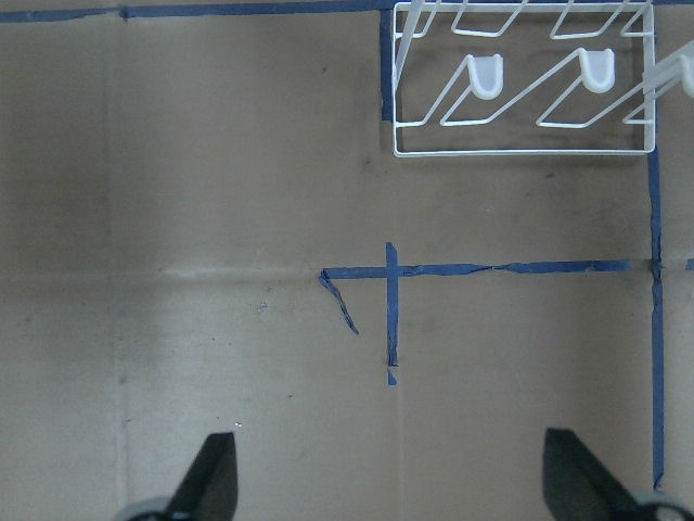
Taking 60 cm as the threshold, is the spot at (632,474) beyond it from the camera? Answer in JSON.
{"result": false}
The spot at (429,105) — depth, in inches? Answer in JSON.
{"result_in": 17.8}
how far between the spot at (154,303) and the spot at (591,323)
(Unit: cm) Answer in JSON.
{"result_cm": 39.3}
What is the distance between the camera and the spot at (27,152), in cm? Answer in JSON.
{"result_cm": 45.2}
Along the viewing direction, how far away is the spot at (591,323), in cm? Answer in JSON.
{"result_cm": 45.3}
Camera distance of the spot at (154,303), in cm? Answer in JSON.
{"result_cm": 45.3}
